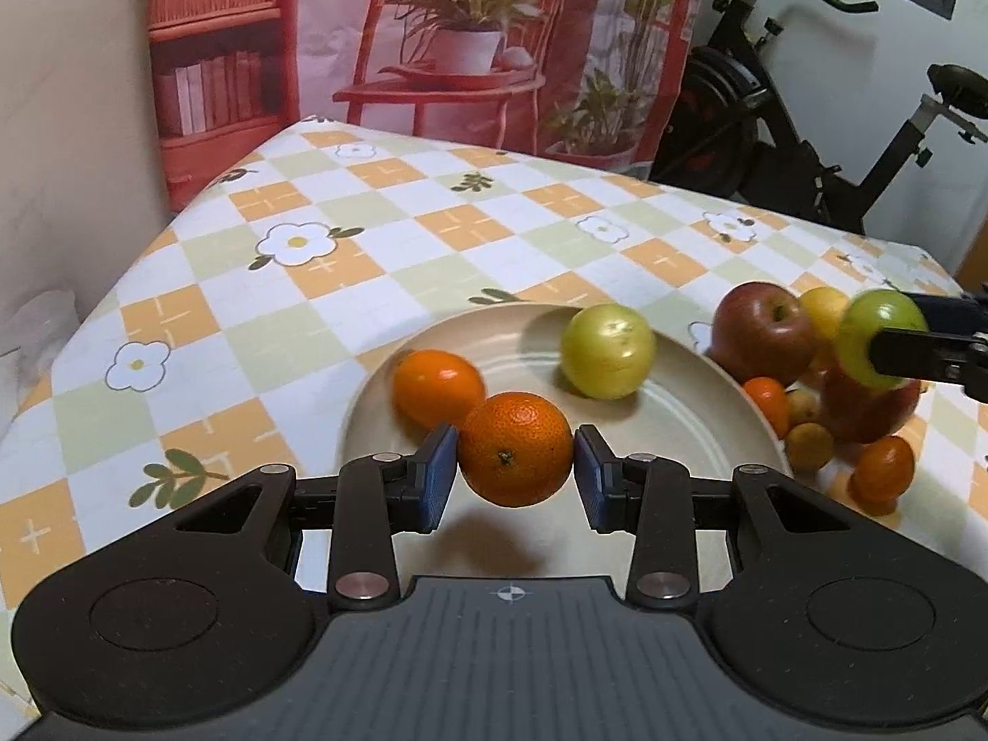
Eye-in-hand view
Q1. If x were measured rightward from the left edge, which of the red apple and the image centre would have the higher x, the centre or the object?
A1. The object.

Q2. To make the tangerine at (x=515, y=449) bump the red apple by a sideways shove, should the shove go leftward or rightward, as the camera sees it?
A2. Rightward.

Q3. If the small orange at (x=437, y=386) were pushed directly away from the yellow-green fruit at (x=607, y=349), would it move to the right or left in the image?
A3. Left.

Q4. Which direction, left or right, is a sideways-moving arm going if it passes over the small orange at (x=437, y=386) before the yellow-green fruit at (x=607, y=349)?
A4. Right.

